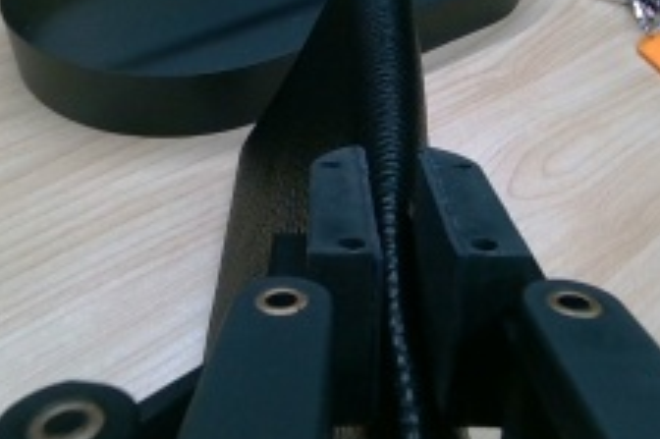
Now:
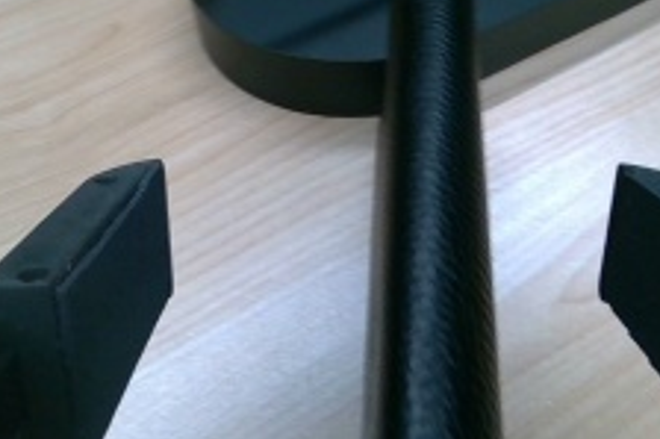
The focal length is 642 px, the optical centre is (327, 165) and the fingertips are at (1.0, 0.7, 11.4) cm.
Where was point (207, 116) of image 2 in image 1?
[17, 138]
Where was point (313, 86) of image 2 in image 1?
[133, 106]
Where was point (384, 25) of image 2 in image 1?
[211, 55]
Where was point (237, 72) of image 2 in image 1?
[53, 96]
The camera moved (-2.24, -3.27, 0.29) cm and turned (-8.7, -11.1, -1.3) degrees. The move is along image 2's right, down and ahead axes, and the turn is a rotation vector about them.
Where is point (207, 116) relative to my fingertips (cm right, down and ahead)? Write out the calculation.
Match in image 1: (17, 138)
Lens distortion: small
Corrected for the turn = (17, 138) rotated by (8.7, 11.1, 1.3) degrees = (157, 39)
Disparity in y = 39 − 116 = -77 px
Pixels from centre = 39 − 165 = -126 px
Depth = (focal length × move down − pixels from centre × move ahead) / disparity = (642 × (-3.27) − (-126) × 0.29) / (-77) = (-2099.34 − (-36.54)) / (-77) = -2062.8 / (-77) = 26.8 cm
Right of the camera = (x − centre x) × depth / focal length = (207 − 327) × 26.8 / 642 = -5.0 cm
Down from the camera = (y − centre y) × depth / focal length = (116 − 165) × 26.8 / 642 = -2.0 cm
Offset = (right, down, depth) − fingertips = (-5.0, -2.0, 26.8) − (1.0, 0.7, 11.4) = (-6.0, -2.7, 15.4) cm
Is that point where the fingertips would close? no
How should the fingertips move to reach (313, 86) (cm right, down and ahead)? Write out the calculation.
Match in image 1: (133, 106)
Lens distortion: small
Corrected for the turn = (133, 106) rotated by (8.7, 11.1, 1.3) degrees = (262, 7)
Disparity in y = 7 − 86 = -79 px
Pixels from centre = 7 − 165 = -158 px
Depth = (focal length × move down − pixels from centre × move ahead) / disparity = (642 × (-3.27) − (-158) × 0.29) / (-79) = (-2099.34 − (-45.82)) / (-79) = -2053.52 / (-79) = 26.0 cm
Right of the camera = (x − centre x) × depth / focal length = (313 − 327) × 26.0 / 642 = -0.6 cm
Down from the camera = (y − centre y) × depth / focal length = (86 − 165) × 26.0 / 642 = -3.2 cm
Offset = (right, down, depth) − fingertips = (-0.6, -3.2, 26.0) − (1.0, 0.7, 11.4) = (-1.6, -3.9, 14.6) cm
Is that point where the fingertips would close? no
